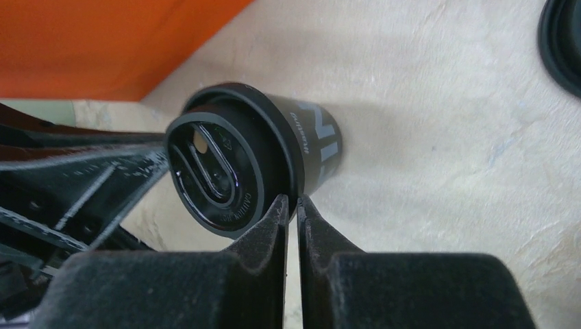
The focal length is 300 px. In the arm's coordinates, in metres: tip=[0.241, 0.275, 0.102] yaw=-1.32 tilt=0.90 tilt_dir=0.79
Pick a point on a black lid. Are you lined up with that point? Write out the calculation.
Black lid: at (560, 25)
Where the gripper would land, going straight down: (360, 172)
Gap right in the image ≈ 0.107 m
Gap up in the image ≈ 0.087 m
Image right, in the arm's axes = (cos(yaw), sin(yaw)) = (cos(-1.32), sin(-1.32)) = (0.248, -0.969)
Image up, in the arm's axes = (-sin(yaw), cos(yaw)) = (0.969, 0.248)
Move = gap right × image right + gap up × image up = 0.107 × (0.248, -0.969) + 0.087 × (0.969, 0.248) = (0.111, -0.082) m
Target = tip + move = (0.241, 0.275) + (0.111, -0.082) = (0.352, 0.193) m
Length of the move = √(0.111² + (-0.082)²) = 0.138 m
Lined up (within 0.02 m)? 0.138 ≥ 0.02, so no
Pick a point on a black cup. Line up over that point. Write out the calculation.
Black cup: at (255, 144)
Where the gripper would land, going straight down: (360, 172)
Gap right in the image ≈ -0.009 m
Gap up in the image ≈ 0.028 m
Image right, in the arm's axes = (cos(yaw), sin(yaw)) = (cos(-1.32), sin(-1.32)) = (0.248, -0.969)
Image up, in the arm's axes = (-sin(yaw), cos(yaw)) = (0.969, 0.248)
Move = gap right × image right + gap up × image up = -0.009 × (0.248, -0.969) + 0.028 × (0.969, 0.248) = (0.025, 0.016) m
Target = tip + move = (0.241, 0.275) + (0.025, 0.016) = (0.266, 0.291) m
Length of the move = √(0.025² + 0.016²) = 0.030 m
Lined up already (within 0.02 m)? 0.030 ≥ 0.02, so no
